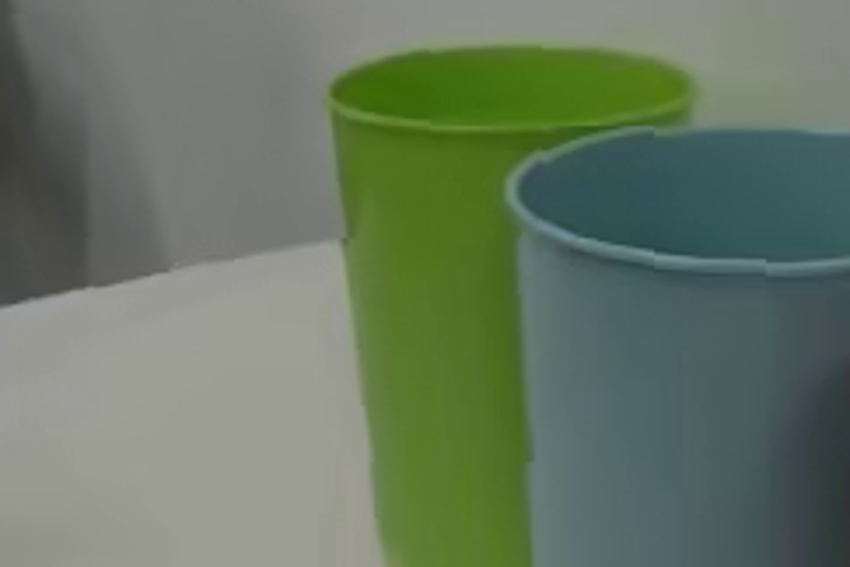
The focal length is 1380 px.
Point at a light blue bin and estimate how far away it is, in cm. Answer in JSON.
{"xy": [694, 418], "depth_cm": 41.6}
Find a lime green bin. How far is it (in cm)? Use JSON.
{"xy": [431, 257], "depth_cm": 56.4}
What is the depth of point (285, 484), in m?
0.739
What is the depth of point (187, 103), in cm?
137.0
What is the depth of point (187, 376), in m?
0.863
